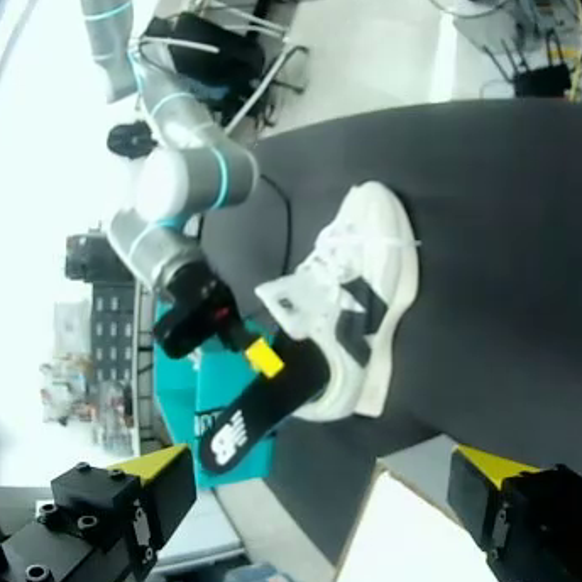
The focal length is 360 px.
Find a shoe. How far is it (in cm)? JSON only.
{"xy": [344, 300], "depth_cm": 37.8}
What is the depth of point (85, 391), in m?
2.917
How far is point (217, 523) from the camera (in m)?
2.825
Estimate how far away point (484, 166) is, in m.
0.319
